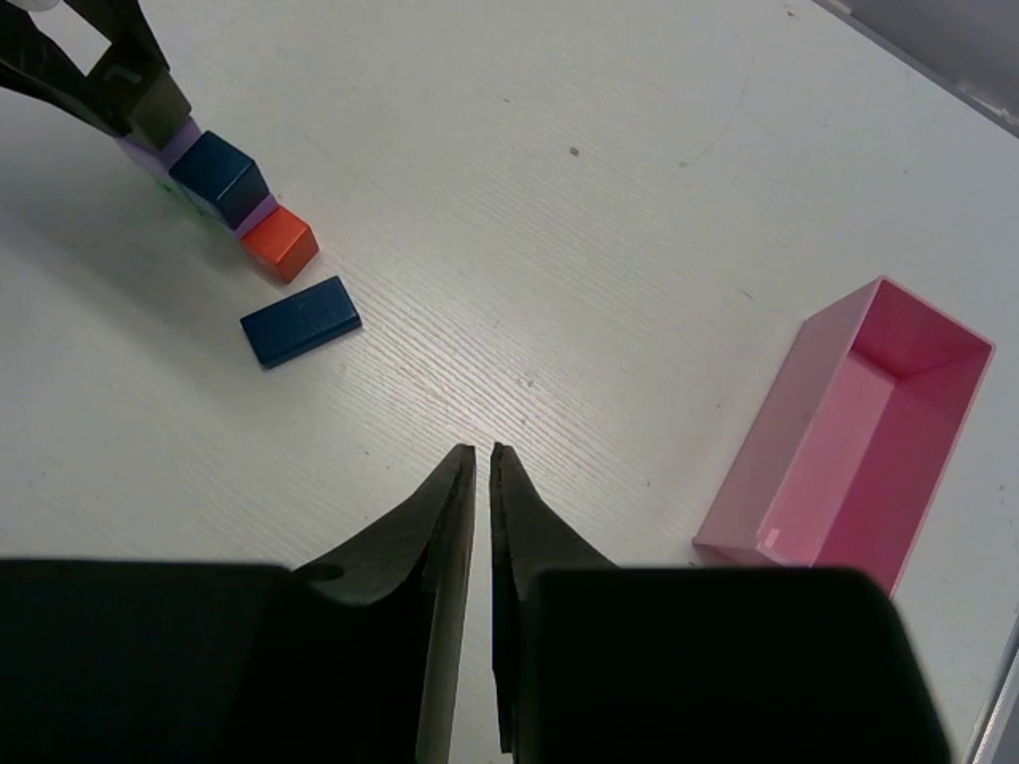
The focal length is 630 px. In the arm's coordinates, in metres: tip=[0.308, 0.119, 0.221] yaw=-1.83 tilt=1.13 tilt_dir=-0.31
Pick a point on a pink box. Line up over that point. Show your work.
Pink box: at (844, 428)
Going straight down, the gripper lands at: (455, 508)
Gap right in the image ≈ 0.240 m
Gap up in the image ≈ 0.053 m
Image right, in the arm's axes = (cos(yaw), sin(yaw)) = (cos(-1.83), sin(-1.83)) = (-0.256, -0.967)
Image up, in the arm's axes = (-sin(yaw), cos(yaw)) = (0.967, -0.256)
Move = gap right × image right + gap up × image up = 0.240 × (-0.256, -0.967) + 0.053 × (0.967, -0.256) = (-0.010, -0.246) m
Target = tip + move = (0.308, 0.119) + (-0.010, -0.246) = (0.298, -0.127) m
Length of the move = √((-0.010)² + (-0.246)²) = 0.246 m
Already lined up (within 0.02 m)? 0.246 ≥ 0.02, so no
